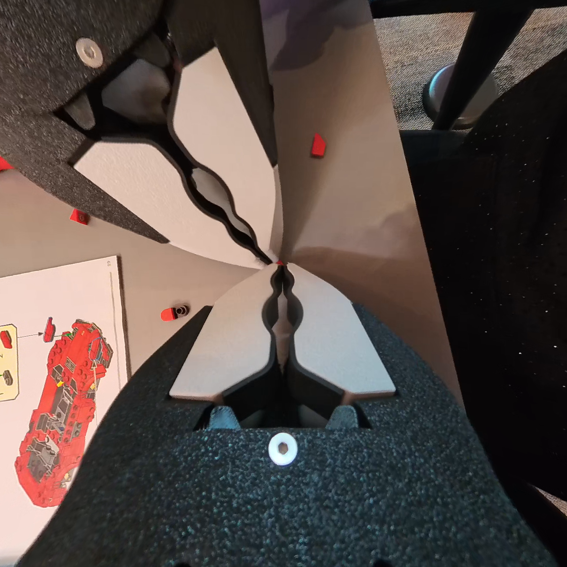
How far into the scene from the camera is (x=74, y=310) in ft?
0.532

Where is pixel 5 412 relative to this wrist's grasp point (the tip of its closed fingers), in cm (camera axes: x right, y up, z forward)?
(-18.5, -9.4, 1.4)

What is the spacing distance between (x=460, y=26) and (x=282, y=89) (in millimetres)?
1302

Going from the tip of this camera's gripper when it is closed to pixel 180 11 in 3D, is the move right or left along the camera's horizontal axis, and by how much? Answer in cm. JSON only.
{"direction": "left", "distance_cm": 2.9}

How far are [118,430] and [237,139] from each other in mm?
99

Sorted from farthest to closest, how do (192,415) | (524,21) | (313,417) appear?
(524,21) > (313,417) > (192,415)

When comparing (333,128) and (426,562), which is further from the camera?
(333,128)

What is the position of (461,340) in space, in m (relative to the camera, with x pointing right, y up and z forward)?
(0.119, -0.038, 0.159)

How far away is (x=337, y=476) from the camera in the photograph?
4.6cm

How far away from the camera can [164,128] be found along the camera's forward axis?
0.100 metres

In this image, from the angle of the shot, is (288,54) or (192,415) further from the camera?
(288,54)

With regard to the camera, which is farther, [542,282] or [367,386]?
[542,282]

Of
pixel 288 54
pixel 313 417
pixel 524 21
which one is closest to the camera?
pixel 313 417

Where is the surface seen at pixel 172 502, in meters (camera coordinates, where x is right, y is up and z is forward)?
(-0.020, -0.039, 0.043)

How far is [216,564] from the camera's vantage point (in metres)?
0.037

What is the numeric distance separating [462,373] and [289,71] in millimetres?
240

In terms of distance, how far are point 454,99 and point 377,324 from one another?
0.437 m

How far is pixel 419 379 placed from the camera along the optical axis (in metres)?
0.067

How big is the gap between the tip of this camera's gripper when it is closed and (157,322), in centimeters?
9.1

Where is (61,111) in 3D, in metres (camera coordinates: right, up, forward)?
(-0.071, 0.055, 0.076)

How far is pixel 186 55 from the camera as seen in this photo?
7.3 centimetres

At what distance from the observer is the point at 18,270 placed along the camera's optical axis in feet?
0.554

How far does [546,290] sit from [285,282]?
6.44 inches

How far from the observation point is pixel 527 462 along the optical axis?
163 mm

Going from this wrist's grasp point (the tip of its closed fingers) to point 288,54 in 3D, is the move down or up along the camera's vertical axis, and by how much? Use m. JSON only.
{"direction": "up", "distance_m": 0.153}

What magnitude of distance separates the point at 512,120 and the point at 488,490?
10.33 inches

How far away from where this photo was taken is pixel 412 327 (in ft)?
0.470
